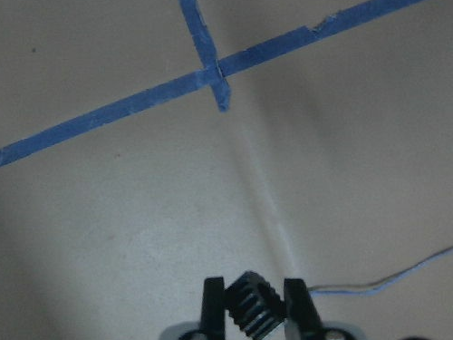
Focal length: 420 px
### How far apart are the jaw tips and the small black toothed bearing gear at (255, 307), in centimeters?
It measures 1.4 centimeters.

